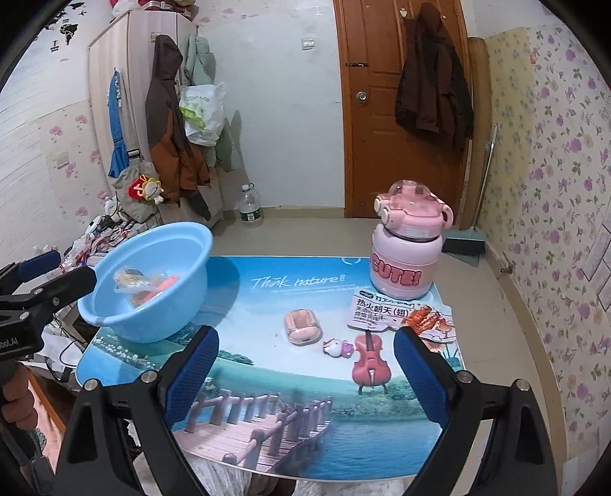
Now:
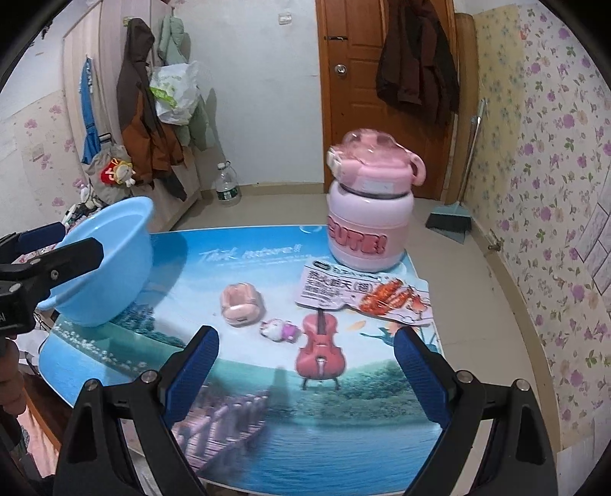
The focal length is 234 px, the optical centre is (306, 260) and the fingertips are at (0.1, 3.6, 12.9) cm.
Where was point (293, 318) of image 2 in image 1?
[348, 338]
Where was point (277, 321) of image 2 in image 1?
[336, 340]
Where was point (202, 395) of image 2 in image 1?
[272, 403]
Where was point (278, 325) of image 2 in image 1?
[338, 344]
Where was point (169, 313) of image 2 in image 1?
[230, 333]
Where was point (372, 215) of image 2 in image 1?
[412, 255]
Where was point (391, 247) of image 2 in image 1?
[424, 280]
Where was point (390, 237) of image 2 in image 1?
[424, 272]
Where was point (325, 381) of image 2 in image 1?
[376, 387]
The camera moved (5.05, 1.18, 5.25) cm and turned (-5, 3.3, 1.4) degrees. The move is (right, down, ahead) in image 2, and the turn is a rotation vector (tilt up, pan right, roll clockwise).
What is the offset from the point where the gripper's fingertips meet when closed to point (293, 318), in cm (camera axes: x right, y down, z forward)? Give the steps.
Match in image 1: (348, 338)
Lens distortion: too large to triangulate
Depth by eye ≈ 24.0 cm
Right of the camera = (x - centre x) * depth / focal length = (293 - 306) * 24.0 / 234 = -1.3 cm
Down from the camera = (y - centre y) * depth / focal length = (318 - 260) * 24.0 / 234 = 5.9 cm
From the fingertips = (right, down, depth) - fingertips = (-1.3, 5.9, 24.0) - (0.1, 3.6, 12.9) = (-1.4, 2.3, 11.1) cm
Between the fingers? no
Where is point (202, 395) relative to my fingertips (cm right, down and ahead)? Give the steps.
Match in image 1: (272, 403)
Lens distortion: too large to triangulate
Depth by eye ≈ 17.2 cm
Right of the camera ≈ -9.4 cm
Down from the camera ≈ 12.2 cm
From the fingertips = (right, down, depth) - fingertips = (-9.4, 12.2, 17.2) - (0.1, 3.6, 12.9) = (-9.5, 8.6, 4.3) cm
Between the fingers? no
